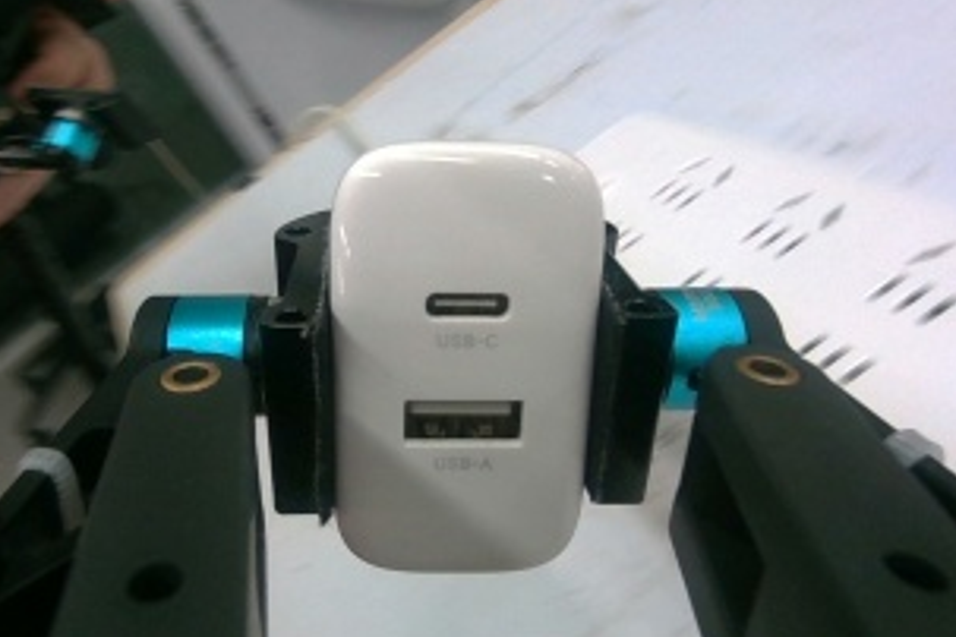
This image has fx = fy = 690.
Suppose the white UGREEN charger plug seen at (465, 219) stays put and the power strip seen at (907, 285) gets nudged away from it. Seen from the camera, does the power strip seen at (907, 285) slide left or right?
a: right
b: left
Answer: a: right
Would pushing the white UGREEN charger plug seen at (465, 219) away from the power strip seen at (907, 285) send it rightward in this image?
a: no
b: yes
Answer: a: no
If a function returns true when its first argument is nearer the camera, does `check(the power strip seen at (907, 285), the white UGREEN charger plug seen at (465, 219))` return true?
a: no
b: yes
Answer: a: no
